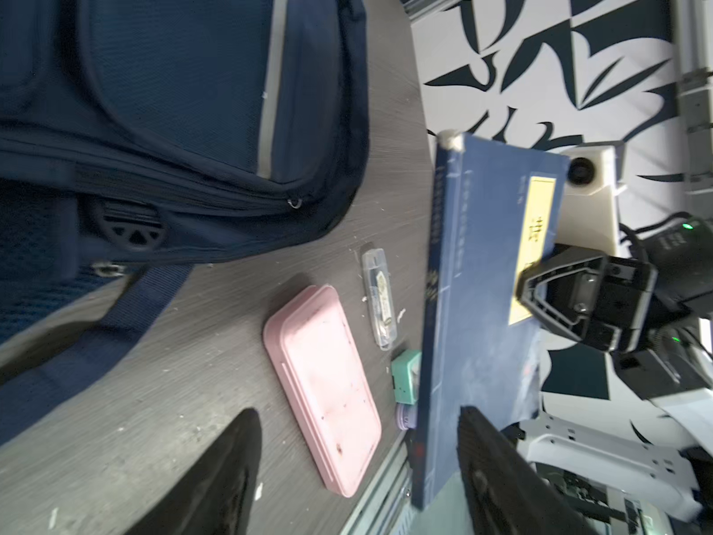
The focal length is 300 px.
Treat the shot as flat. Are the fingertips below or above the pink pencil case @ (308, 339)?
In the shot, the fingertips are below the pink pencil case @ (308, 339).
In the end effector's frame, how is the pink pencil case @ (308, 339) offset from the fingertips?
Go 41 millimetres to the left, 100 millimetres down and 155 millimetres forward.
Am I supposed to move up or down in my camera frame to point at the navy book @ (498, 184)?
Camera frame says up.
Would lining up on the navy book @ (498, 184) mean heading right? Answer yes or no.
Yes
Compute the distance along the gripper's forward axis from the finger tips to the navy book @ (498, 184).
Around 90 millimetres forward.
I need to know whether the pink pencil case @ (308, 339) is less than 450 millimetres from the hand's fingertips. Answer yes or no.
Yes
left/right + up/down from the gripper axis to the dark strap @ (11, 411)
The alignment correction needed for the dark strap @ (11, 411) in gripper coordinates is 162 millimetres to the left and 37 millimetres down.
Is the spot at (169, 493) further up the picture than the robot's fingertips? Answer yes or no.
No.
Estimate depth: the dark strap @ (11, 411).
Depth: 142 millimetres.
